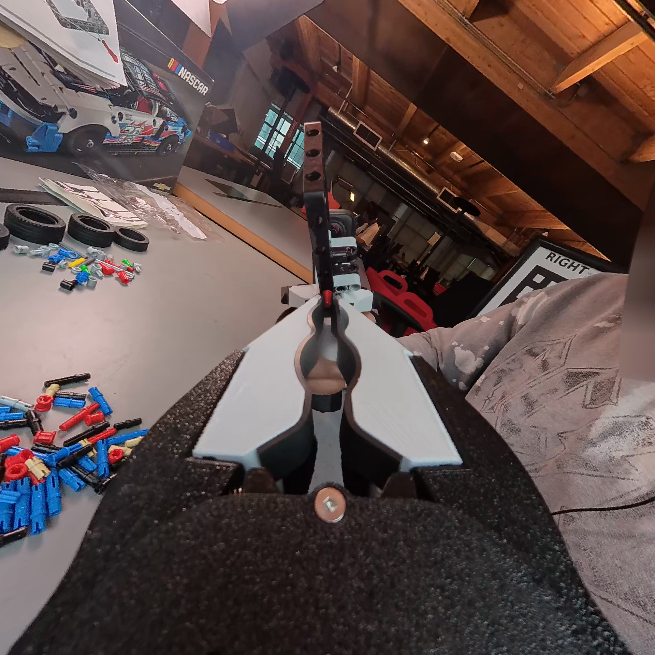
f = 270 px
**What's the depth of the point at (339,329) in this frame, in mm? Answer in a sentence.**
Seen from the camera, the point at (339,329) lies at a depth of 112 millimeters.

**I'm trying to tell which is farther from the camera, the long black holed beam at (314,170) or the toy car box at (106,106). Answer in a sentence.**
Of the pair the long black holed beam at (314,170) and the toy car box at (106,106), the one farther out is the toy car box.

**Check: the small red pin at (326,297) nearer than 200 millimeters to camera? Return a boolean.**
true

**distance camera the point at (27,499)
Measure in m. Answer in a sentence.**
The range from the camera to the point at (27,499) is 0.136 meters.

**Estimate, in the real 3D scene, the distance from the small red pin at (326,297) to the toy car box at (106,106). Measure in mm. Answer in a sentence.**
The vector from the small red pin at (326,297) to the toy car box at (106,106) has a length of 579 millimeters.

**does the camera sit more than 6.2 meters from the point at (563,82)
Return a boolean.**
false

